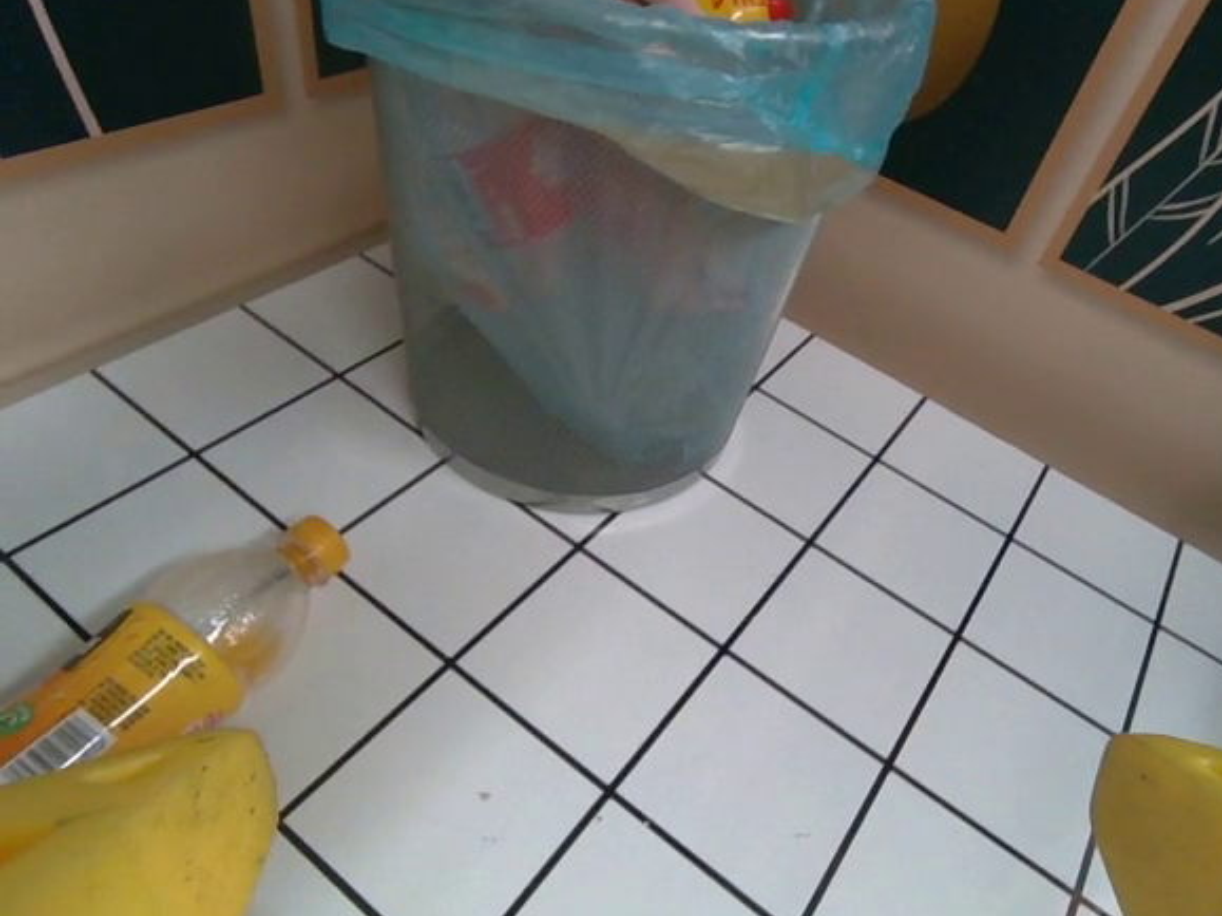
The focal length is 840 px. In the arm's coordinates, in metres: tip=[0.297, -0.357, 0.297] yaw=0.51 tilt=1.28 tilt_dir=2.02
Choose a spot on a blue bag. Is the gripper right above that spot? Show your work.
Blue bag: pixel (697, 85)
Going straight down, the gripper lands: below the picture
Offset right in the picture: about 0.008 m
Offset up in the picture: about 0.243 m
Picture right, in the arm's axes = (cos(yaw), sin(yaw)) = (cos(0.51), sin(0.51)) = (0.873, 0.488)
Picture up, in the arm's axes = (-sin(yaw), cos(yaw)) = (-0.488, 0.873)
Move = offset right * picture right + offset up * picture up = 0.008 * (0.873, 0.488) + 0.243 * (-0.488, 0.873) = (-0.112, 0.216) m
New position = tip + move = (0.297, -0.357) + (-0.112, 0.216) = (0.185, -0.141) m
Distance to move = sqrt((-0.112)^2 + 0.216^2) = 0.243 m
Lined up (within 0.02 m)? 0.243 >= 0.02, so no
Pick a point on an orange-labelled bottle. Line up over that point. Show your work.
Orange-labelled bottle: pixel (148, 665)
Going straight down, the gripper lands: below the picture
Offset right in the picture: about -0.165 m
Offset up in the picture: about 0.135 m
Picture right, in the arm's axes = (cos(yaw), sin(yaw)) = (cos(0.51), sin(0.51)) = (0.873, 0.488)
Picture up, in the arm's axes = (-sin(yaw), cos(yaw)) = (-0.488, 0.873)
Move = offset right * picture right + offset up * picture up = -0.165 * (0.873, 0.488) + 0.135 * (-0.488, 0.873) = (-0.210, 0.037) m
New position = tip + move = (0.297, -0.357) + (-0.210, 0.037) = (0.087, -0.320) m
Distance to move = sqrt((-0.210)^2 + 0.037^2) = 0.213 m
Lined up to begin with (within 0.02 m)? 0.213 >= 0.02, so no
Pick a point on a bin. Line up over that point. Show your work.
Bin: pixel (592, 317)
Going straight down, the gripper lands: below the picture
Offset right in the picture: about -0.014 m
Offset up in the picture: about 0.280 m
Picture right, in the arm's axes = (cos(yaw), sin(yaw)) = (cos(0.51), sin(0.51)) = (0.873, 0.488)
Picture up, in the arm's axes = (-sin(yaw), cos(yaw)) = (-0.488, 0.873)
Move = offset right * picture right + offset up * picture up = -0.014 * (0.873, 0.488) + 0.280 * (-0.488, 0.873) = (-0.149, 0.238) m
New position = tip + move = (0.297, -0.357) + (-0.149, 0.238) = (0.148, -0.119) m
Distance to move = sqrt((-0.149)^2 + 0.238^2) = 0.281 m
Lined up to begin with (within 0.02 m)? 0.281 >= 0.02, so no
